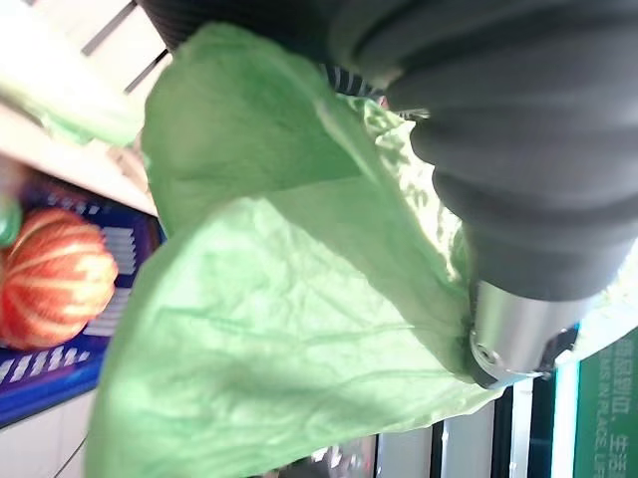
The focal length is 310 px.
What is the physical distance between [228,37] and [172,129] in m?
0.031

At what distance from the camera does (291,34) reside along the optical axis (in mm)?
62

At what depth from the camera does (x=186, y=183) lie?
0.288 ft

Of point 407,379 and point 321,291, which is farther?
point 407,379

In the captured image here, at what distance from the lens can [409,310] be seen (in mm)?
90

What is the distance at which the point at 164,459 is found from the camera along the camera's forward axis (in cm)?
8.3

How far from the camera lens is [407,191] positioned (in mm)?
112

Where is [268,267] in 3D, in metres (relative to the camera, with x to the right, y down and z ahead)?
(-0.013, 0.002, 0.073)

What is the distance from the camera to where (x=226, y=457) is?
88mm

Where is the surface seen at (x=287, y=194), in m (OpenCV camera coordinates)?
(-0.009, -0.015, 0.073)

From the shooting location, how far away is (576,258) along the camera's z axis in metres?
0.056

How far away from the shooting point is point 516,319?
7.7 centimetres

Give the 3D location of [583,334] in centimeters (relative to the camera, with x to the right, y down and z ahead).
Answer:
(10.9, 3.2, 13.3)

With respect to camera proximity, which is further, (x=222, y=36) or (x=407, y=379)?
(x=407, y=379)

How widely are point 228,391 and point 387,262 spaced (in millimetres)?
50

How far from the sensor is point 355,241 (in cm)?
7.4

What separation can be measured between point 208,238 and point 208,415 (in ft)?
0.135

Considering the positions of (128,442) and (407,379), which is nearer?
(128,442)

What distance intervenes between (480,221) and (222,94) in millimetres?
65

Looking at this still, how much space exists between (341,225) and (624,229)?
0.051 m
